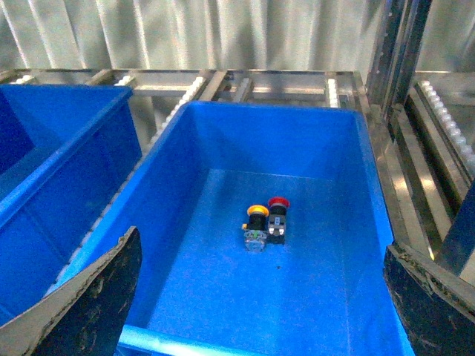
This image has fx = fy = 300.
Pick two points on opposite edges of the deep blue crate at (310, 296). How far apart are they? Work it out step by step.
Real size ≈ 34.6 cm
Opposite edges: (97, 228), (390, 230)
Apparent size = √((390 − 97)² + (230 − 228)²) = 293 px
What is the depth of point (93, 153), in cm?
54.4
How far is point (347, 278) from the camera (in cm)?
44.8
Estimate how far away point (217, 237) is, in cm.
53.8
